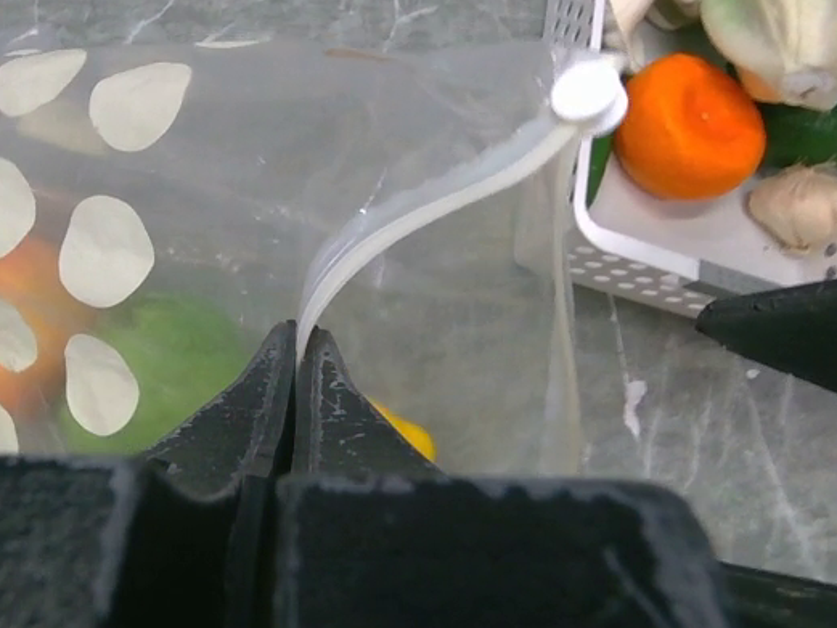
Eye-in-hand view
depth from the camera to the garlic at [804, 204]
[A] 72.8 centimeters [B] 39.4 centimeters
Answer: B
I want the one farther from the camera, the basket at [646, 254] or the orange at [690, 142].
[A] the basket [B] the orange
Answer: B
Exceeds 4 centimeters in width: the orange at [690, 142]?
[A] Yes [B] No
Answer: A
